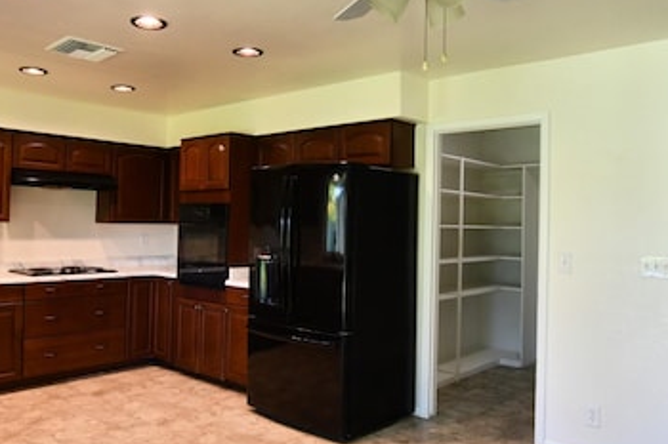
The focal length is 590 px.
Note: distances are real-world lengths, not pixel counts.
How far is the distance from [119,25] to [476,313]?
14.4 feet

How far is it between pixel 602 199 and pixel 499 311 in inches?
111

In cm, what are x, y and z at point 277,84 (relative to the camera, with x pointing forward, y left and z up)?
(435, 43, 103)

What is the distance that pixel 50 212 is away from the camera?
203 inches

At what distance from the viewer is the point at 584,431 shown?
140 inches

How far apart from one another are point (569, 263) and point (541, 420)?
3.21ft

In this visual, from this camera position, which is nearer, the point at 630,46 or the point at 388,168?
the point at 630,46

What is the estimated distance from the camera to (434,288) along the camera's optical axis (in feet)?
13.8

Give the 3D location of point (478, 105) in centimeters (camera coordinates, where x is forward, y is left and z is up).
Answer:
(399, -96, 79)

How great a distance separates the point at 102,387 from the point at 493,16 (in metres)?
3.93

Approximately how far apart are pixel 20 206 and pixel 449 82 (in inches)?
147

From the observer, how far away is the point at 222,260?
15.6ft

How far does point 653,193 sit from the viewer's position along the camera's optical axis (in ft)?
10.8

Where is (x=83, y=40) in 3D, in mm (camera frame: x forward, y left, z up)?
(3276, 1455, 1050)

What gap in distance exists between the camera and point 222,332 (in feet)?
15.4

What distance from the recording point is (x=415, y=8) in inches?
110

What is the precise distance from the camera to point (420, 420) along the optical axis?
4180mm

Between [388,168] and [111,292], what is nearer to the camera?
[388,168]

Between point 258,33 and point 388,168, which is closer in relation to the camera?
point 258,33

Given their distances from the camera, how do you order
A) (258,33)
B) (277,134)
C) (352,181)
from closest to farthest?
1. (258,33)
2. (352,181)
3. (277,134)

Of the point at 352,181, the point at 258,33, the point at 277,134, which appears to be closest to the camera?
the point at 258,33

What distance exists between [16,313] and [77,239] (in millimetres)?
1098

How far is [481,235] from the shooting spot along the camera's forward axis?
19.6 ft
